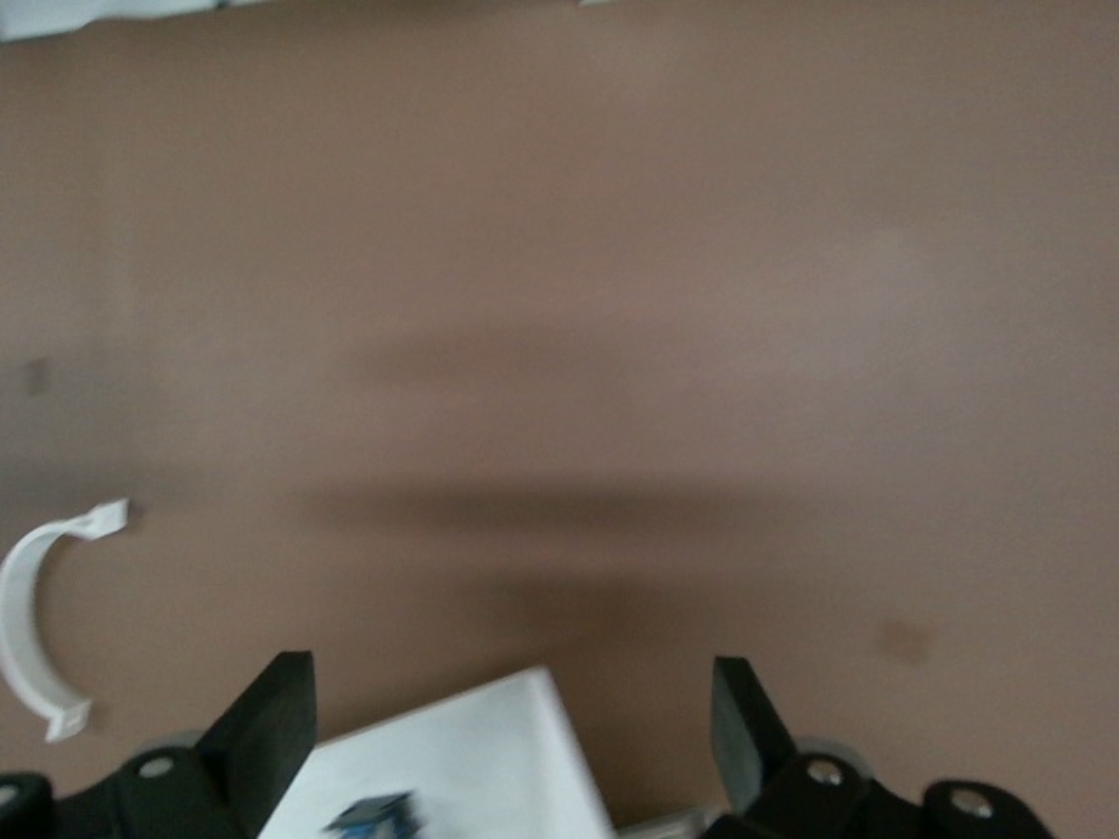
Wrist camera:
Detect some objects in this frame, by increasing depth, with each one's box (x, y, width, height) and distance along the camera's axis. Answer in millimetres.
1. white box: [262, 668, 353, 171], 334 mm
2. white curved plastic part: [0, 500, 128, 243], 559 mm

